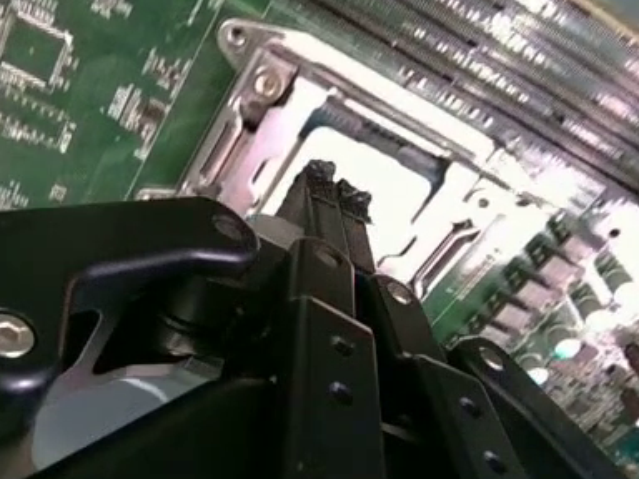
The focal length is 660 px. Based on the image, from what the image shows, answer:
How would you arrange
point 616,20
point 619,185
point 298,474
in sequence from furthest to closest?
point 619,185 → point 616,20 → point 298,474

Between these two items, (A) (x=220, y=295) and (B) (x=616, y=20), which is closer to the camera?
(A) (x=220, y=295)

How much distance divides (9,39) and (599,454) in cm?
16.4

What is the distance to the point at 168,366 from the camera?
0.352 feet

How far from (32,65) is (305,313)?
0.396 feet

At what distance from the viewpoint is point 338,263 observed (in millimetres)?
125

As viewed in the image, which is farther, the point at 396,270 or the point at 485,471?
the point at 396,270

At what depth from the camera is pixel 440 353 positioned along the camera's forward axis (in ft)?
0.371

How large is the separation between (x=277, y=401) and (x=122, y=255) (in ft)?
0.101

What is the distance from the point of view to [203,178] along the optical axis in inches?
7.25

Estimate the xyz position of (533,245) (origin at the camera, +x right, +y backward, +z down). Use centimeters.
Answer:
(6.5, -20.6, 0.2)

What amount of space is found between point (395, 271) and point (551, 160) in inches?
2.13

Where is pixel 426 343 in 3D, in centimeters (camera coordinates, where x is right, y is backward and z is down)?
(1.8, -11.3, 1.8)

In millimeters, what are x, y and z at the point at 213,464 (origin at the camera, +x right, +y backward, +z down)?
(-12, -71, 25)

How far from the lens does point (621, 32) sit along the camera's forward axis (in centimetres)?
17.0

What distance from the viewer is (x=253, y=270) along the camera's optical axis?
11.5cm

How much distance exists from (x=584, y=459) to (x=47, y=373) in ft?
0.260

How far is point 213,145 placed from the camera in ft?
0.590

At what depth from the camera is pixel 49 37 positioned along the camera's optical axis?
0.168 meters

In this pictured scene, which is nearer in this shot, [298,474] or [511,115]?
[298,474]

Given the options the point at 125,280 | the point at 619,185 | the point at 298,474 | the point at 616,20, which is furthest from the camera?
the point at 619,185

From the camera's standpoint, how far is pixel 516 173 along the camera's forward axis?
0.627ft
